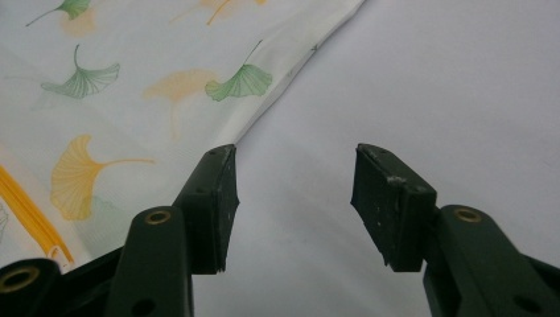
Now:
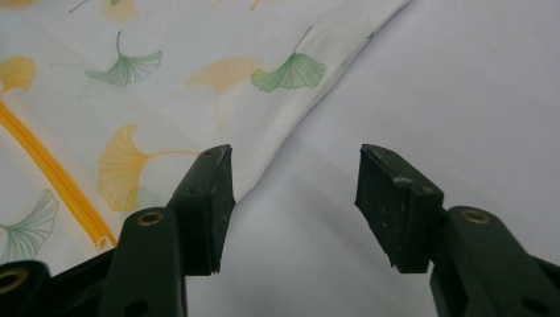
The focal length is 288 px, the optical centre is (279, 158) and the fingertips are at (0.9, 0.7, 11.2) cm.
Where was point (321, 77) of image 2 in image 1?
[268, 86]
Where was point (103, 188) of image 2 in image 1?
[56, 198]
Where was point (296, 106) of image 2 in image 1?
[243, 114]
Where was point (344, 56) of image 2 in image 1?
[289, 66]
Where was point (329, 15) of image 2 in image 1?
[278, 29]
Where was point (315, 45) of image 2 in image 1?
[263, 57]
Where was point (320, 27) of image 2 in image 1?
[268, 40]
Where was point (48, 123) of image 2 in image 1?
out of view
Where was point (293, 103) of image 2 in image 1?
[241, 111]
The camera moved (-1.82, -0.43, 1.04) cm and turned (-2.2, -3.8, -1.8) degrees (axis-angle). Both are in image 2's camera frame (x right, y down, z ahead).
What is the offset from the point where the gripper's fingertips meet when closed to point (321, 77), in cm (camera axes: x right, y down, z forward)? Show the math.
In image 1: (268, 86)
Lens distortion: small
Corrected for the turn = (268, 86) rotated by (2.2, 3.8, 1.8) degrees = (290, 74)
Disparity in x = 290 − 321 = -31 px
Pixels from centre = 290 − 279 = 11 px
Depth = (focal length × move right − pixels from centre × move ahead) ÷ disparity = (288 × (-1.82) − 11 × 1.04) ÷ (-31) = (-524.16 − 11.44) ÷ (-31) = -535.6 ÷ (-31) = 17.3 cm
Right of the camera = (x − centre x) × depth ÷ focal length = (321 − 279) × 17.3 ÷ 288 = 2.5 cm
Down from the camera = (y − centre y) × depth ÷ focal length = (77 − 158) × 17.3 ÷ 288 = -4.9 cm
From the fingertips = (right, down, depth) − fingertips = (2.5, -4.9, 17.3) − (0.9, 0.7, 11.2) = (1.6, -5.6, 6.1) cm
Between the fingers? no
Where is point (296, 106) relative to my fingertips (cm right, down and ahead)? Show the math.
In image 1: (243, 114)
Lens distortion: small
Corrected for the turn = (243, 114) rotated by (2.2, 3.8, 1.8) degrees = (264, 102)
Disparity in x = 264 − 296 = -32 px
Pixels from centre = 264 − 279 = -15 px
Depth = (focal length × move right − pixels from centre × move ahead) ÷ disparity = (288 × (-1.82) − (-15) × 1.04) ÷ (-32) = (-524.16 − (-15.6)) ÷ (-32) = -508.56 ÷ (-32) = 15.9 cm
Right of the camera = (x − centre x) × depth ÷ focal length = (296 − 279) × 15.9 ÷ 288 = 0.9 cm
Down from the camera = (y − centre y) × depth ÷ focal length = (106 − 158) × 15.9 ÷ 288 = -2.9 cm
From the fingertips = (right, down, depth) − fingertips = (0.9, -2.9, 15.9) − (0.9, 0.7, 11.2) = (0.0, -3.6, 4.7) cm
Between the fingers? no
